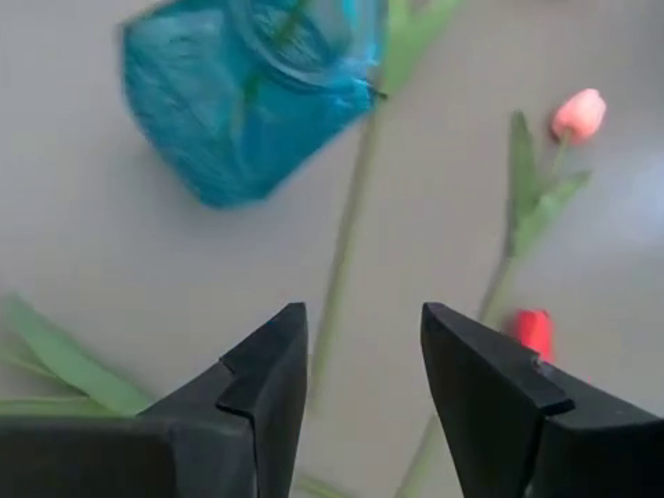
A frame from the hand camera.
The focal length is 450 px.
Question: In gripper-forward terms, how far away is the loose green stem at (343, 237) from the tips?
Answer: approximately 151 millimeters

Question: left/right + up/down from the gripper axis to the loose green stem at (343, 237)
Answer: left by 1 millimeter, down by 25 millimeters

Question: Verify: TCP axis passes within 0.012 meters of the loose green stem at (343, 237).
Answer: no

